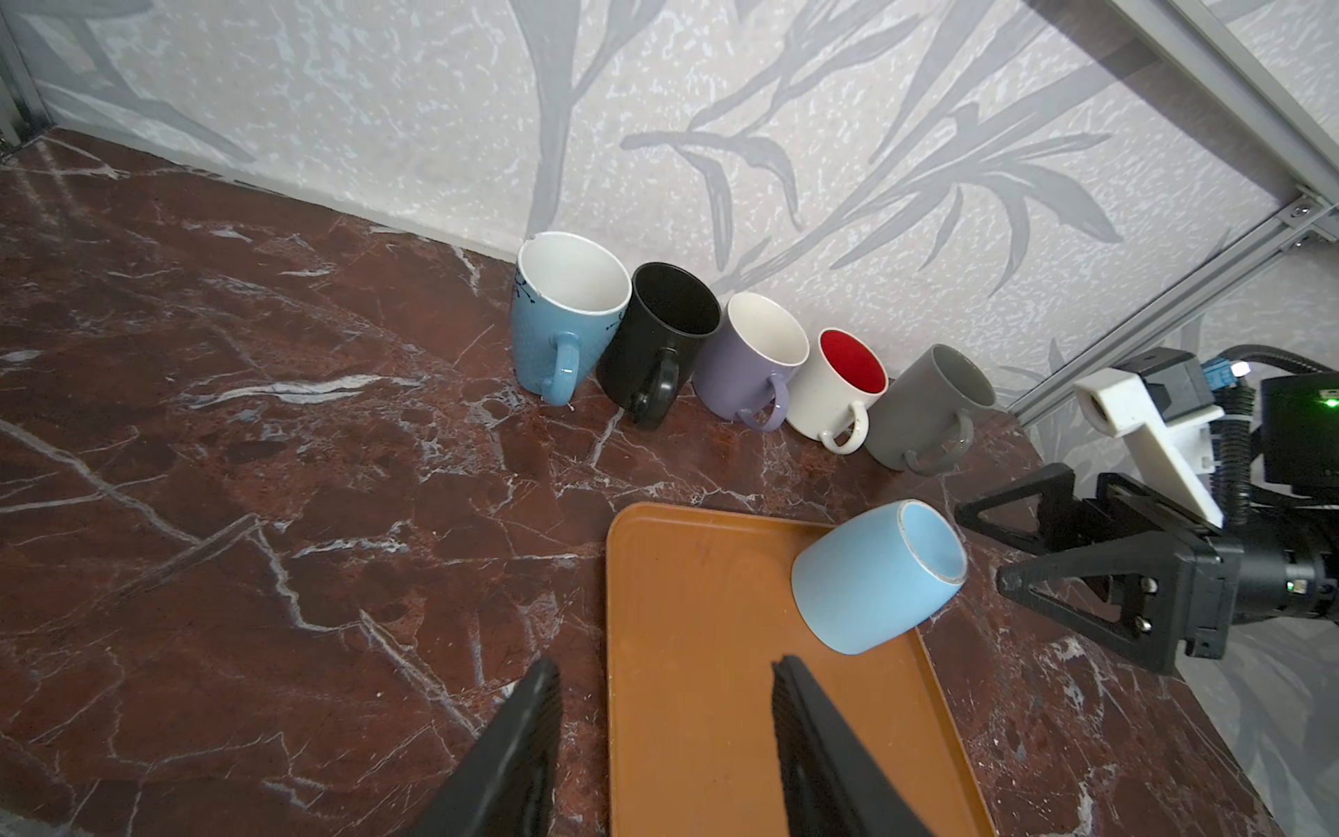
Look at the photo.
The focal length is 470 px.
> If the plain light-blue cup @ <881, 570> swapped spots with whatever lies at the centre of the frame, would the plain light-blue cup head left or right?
left
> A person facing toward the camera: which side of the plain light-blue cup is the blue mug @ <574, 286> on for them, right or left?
right
